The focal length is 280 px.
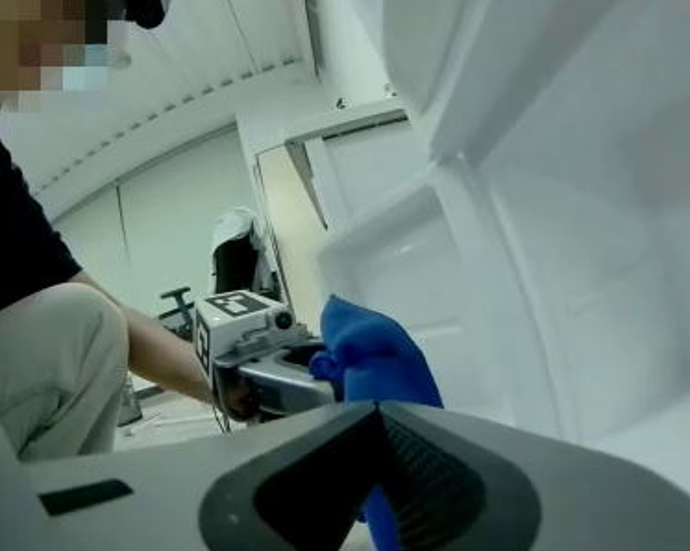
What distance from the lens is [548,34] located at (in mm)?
86

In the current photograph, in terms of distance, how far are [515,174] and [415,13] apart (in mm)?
150

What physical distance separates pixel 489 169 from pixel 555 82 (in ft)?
0.340

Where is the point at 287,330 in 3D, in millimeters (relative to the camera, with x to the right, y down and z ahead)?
(-55, 52, 263)

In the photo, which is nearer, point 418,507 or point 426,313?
point 418,507

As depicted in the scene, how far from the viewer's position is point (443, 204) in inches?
10.23

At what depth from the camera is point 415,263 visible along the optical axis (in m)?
0.364

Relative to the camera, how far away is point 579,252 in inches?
7.52

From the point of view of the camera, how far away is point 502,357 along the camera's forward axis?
0.783 ft

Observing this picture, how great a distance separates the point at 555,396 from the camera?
21.4 cm

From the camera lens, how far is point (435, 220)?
315 millimetres

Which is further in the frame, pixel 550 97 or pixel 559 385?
pixel 559 385

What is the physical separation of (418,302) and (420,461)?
1.007 feet

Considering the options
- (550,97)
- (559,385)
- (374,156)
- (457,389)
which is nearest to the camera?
(550,97)

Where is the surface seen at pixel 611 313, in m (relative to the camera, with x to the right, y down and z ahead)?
(0.234, 0.036, 0.184)

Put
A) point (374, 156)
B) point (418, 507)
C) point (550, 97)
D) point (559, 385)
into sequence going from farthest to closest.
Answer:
point (374, 156), point (559, 385), point (550, 97), point (418, 507)

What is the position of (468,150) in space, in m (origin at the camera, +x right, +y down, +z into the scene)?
(0.106, -0.109, 0.215)

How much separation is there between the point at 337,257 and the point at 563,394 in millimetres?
354

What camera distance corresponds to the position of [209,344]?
233 millimetres

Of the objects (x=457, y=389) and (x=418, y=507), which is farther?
(x=457, y=389)

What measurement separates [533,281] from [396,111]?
690 mm

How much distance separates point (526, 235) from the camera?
0.214 meters

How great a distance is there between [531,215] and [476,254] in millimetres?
61
